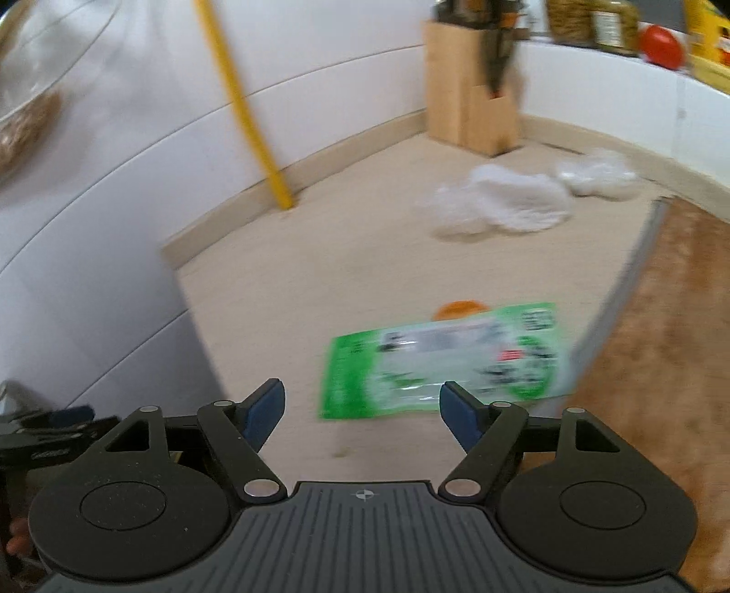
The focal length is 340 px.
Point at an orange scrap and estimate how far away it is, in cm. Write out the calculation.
Pixel: (459, 309)
Edge pixels: (434, 313), (486, 304)
Span in the image = √((486 - 434)² + (313 - 304)²) = 53 px
Physical span ≈ 4.3 cm
Depth = focal length × physical span / span in the image = 340 × 4.3 / 53 = 27.6 cm
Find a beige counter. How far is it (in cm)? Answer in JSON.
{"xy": [347, 256], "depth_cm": 36.0}
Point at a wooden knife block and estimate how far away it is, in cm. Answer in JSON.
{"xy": [470, 87], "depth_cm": 40.7}
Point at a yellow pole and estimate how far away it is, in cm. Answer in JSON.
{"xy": [247, 114], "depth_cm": 39.0}
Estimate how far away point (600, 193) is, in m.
0.315
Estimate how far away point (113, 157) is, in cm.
32.2
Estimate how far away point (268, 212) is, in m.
0.492
